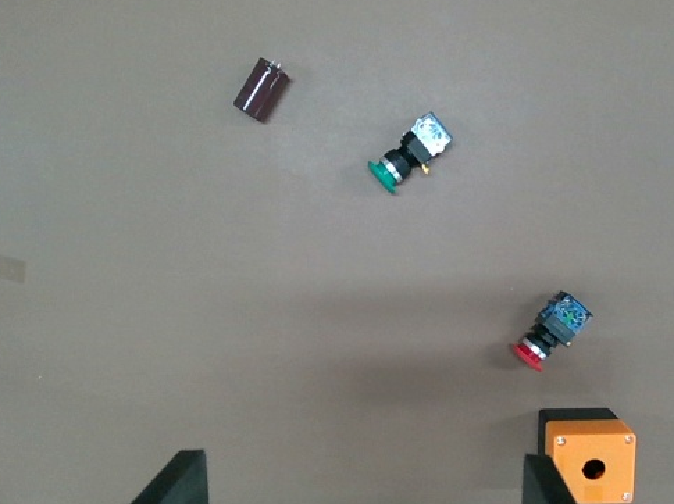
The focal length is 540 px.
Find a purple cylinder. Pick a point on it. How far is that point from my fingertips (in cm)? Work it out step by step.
Where the fingertips would meet: pixel (369, 465), depth ≈ 16.4 cm
Purple cylinder: pixel (267, 81), depth ≈ 49.4 cm
Forward = object depth − fingertip depth = 49.4 − 16.4 = 33.0 cm
Right of the fingertips ≈ -11.6 cm
Down from the fingertips ≈ -23.4 cm
Straight-line distance = √(forward² + right² + down²) = √(33.0² + (-11.6)² + (-23.4)²) = 42.1 cm
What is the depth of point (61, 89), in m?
0.521
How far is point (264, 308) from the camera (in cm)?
55.0
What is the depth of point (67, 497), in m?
0.582
